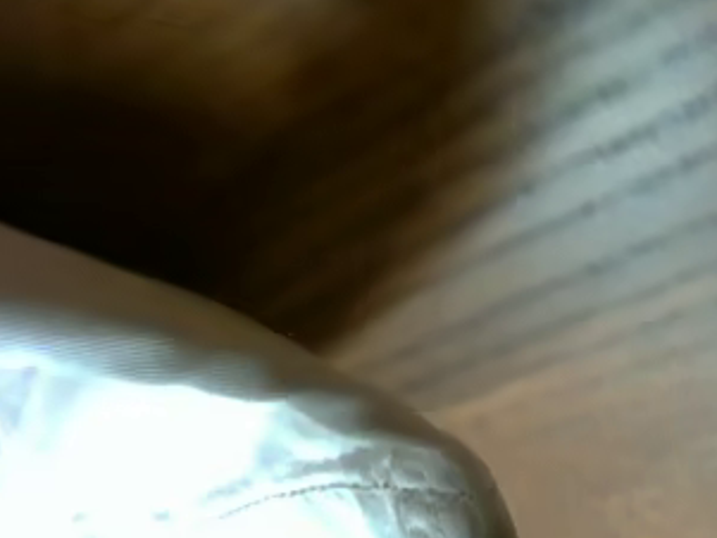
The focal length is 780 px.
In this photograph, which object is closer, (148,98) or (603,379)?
(148,98)

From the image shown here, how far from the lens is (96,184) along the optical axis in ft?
0.447

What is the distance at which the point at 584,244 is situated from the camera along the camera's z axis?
4.85 inches

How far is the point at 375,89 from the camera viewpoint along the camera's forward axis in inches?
4.38

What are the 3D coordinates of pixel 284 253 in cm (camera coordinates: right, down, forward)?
(-1.2, -0.3, 13.9)

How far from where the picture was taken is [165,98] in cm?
12.1

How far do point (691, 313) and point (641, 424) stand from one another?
37 mm

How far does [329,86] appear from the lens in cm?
11.3

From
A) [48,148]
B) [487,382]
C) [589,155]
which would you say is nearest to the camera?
[589,155]

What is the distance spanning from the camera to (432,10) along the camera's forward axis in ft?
0.330

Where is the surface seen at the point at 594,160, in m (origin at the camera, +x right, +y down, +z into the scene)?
(0.035, -0.016, 0.111)

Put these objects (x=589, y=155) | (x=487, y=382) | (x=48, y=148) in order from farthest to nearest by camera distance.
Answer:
(x=487, y=382) > (x=48, y=148) > (x=589, y=155)

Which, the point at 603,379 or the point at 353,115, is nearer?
the point at 353,115

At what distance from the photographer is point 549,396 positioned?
15.5 cm

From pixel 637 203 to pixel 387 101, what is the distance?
4.1cm

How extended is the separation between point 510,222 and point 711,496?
0.324 ft

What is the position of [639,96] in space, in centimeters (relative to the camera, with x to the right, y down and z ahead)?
(3.8, -2.4, 10.2)

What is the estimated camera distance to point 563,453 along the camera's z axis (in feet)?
0.557

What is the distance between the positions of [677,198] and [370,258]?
5.3cm

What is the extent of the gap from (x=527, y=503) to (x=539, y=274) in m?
0.083

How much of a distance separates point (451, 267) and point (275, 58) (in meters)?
0.045

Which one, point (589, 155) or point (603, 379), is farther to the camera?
point (603, 379)

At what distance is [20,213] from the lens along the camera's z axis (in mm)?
145
